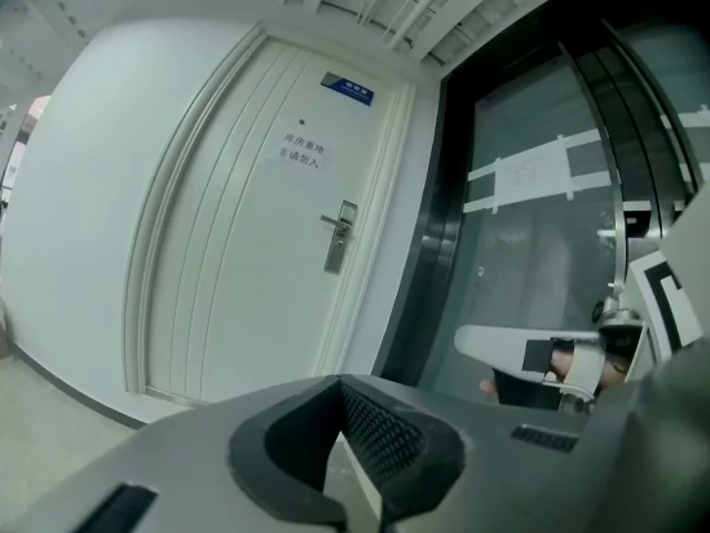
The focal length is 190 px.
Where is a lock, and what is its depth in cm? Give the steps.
Location: (339, 238)
Opposite edges: (324, 264), (343, 201)
Apparent span = sqrt((343 - 324)^2 + (264 - 201)^2) = 66 px
Actual span ≈ 31.1 cm
Depth = focal length * actual span / apparent span = 190 * 31.1 / 66 = 89.5 cm
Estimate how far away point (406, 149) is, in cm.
90.5
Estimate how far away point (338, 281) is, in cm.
90.7
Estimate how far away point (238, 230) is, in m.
0.766
